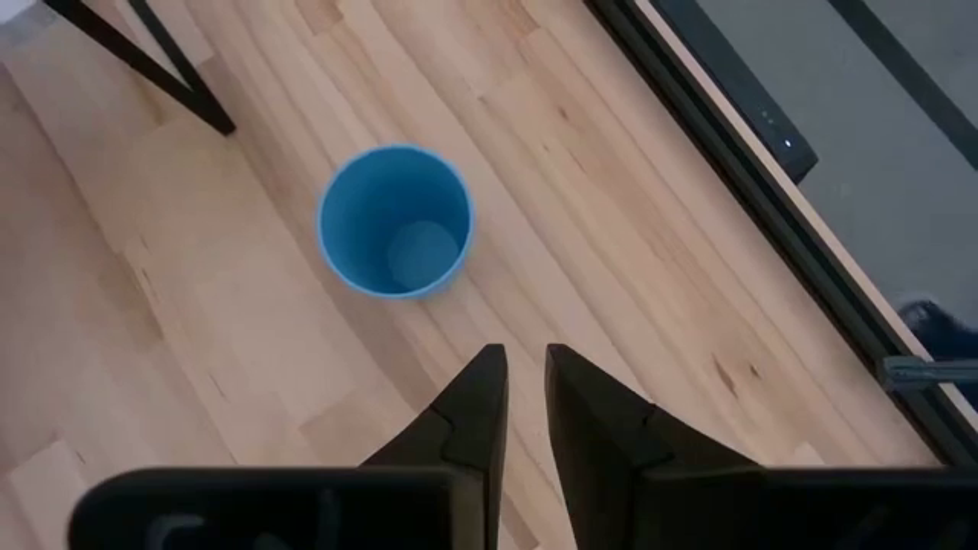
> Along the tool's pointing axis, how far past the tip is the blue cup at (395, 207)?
8.6 inches
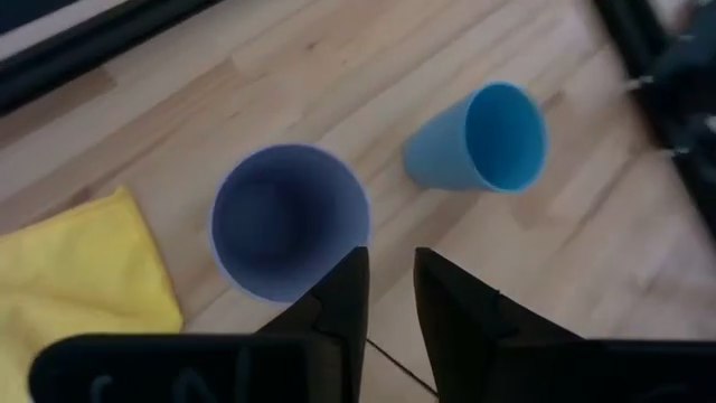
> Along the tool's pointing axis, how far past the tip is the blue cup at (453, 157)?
6.0 inches
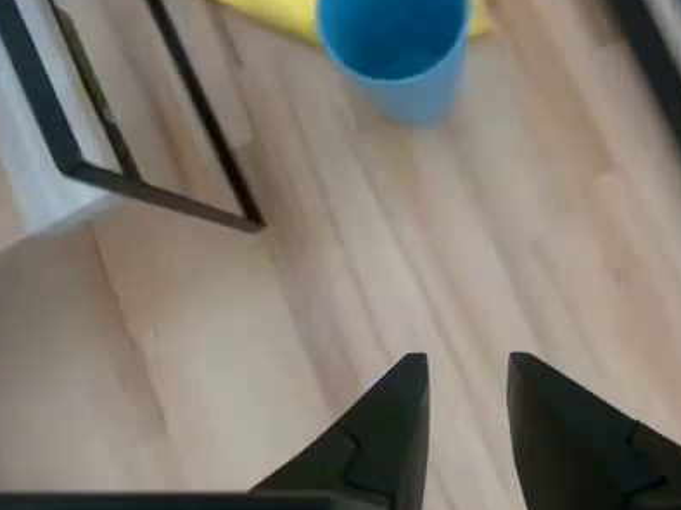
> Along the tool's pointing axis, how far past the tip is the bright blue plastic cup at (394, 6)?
10.7 inches
